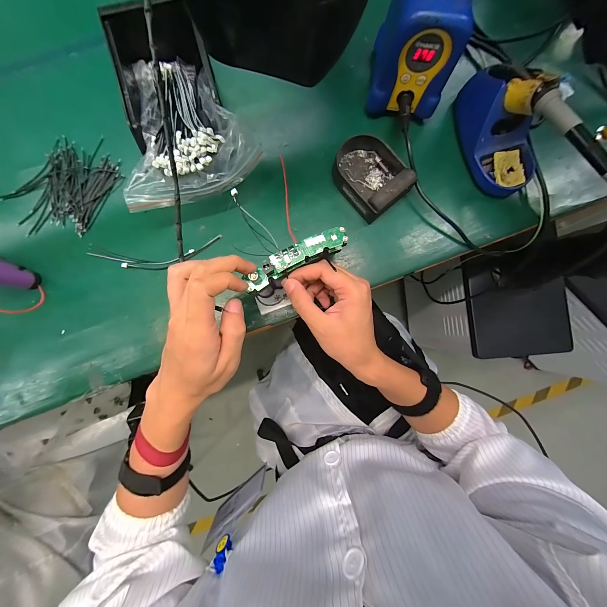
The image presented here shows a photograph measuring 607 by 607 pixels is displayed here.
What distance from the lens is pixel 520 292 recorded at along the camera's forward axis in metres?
0.686

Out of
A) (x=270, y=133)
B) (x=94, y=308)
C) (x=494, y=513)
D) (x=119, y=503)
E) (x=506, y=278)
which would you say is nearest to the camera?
(x=494, y=513)

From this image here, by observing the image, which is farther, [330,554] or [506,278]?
[506,278]

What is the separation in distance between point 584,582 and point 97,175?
1.992 ft

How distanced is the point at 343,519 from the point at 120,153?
520 mm

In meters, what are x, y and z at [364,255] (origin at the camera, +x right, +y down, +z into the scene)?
(0.084, -0.066, 0.354)

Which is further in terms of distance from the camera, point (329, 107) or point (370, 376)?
point (329, 107)

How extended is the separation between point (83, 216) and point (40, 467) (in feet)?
1.571

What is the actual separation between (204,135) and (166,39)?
6.88 inches

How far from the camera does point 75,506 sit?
1.669 ft

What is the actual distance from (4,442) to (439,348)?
4.234 ft

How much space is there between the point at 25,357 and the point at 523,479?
23.36 inches

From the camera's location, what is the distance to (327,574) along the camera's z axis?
20.3 centimetres

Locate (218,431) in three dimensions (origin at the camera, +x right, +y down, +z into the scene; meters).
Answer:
(-0.368, 0.553, 1.112)

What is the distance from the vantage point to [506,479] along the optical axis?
10.20 inches

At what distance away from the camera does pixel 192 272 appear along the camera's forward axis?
213mm

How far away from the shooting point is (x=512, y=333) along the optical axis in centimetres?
74.5

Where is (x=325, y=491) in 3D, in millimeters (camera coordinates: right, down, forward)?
(23, 199, 272)

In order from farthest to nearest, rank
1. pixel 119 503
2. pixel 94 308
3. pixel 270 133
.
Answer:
pixel 270 133 → pixel 94 308 → pixel 119 503

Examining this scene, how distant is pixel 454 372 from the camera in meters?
1.100

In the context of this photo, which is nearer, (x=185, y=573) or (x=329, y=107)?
(x=185, y=573)

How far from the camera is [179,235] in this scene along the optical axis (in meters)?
0.248

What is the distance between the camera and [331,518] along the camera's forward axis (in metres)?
0.249
